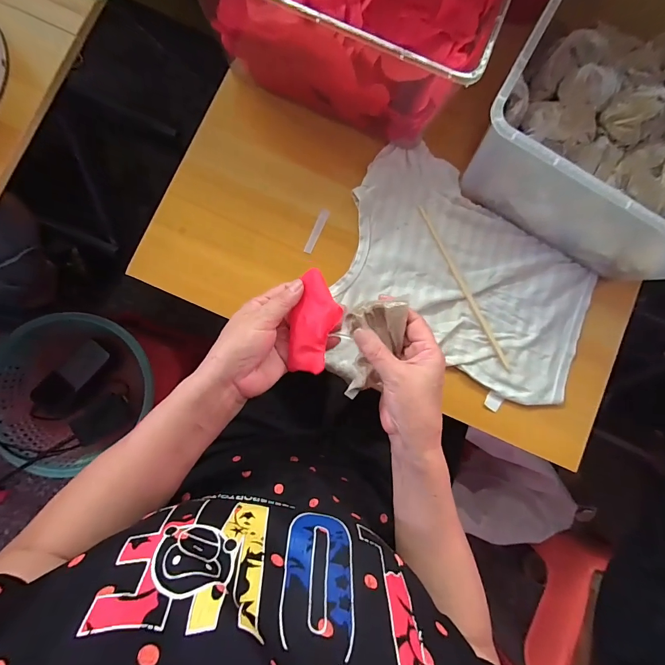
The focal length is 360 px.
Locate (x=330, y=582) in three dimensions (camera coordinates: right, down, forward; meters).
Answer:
(-0.001, 0.165, 0.235)

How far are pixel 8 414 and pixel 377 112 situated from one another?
68.0cm

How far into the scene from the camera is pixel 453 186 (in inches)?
17.71

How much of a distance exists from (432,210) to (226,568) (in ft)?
1.39

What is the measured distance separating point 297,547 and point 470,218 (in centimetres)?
40.8

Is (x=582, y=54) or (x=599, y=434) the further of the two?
(x=599, y=434)

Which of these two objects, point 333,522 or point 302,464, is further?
point 302,464

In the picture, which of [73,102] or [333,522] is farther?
[73,102]

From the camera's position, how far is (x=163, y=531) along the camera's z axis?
236mm

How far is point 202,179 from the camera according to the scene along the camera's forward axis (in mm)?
430

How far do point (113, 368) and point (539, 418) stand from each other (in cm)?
64.5

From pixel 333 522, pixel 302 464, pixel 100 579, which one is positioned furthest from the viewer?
pixel 302 464

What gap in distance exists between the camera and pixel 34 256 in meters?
0.57

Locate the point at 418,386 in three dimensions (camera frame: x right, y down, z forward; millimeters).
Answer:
(76, 47, 317)

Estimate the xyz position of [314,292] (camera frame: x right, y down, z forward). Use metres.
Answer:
(-0.017, -0.038, 0.344)

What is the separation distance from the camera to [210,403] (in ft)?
1.03

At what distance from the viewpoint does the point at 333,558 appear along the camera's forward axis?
0.827 ft

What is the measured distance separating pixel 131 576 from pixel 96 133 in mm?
776

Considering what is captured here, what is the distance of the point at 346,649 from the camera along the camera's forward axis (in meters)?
0.20

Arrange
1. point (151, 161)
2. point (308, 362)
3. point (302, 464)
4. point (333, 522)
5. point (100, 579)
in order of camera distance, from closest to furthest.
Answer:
point (100, 579) < point (333, 522) < point (308, 362) < point (302, 464) < point (151, 161)

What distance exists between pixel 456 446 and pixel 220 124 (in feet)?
1.78

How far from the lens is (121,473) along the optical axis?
11.88 inches

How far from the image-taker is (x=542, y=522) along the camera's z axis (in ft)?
2.35
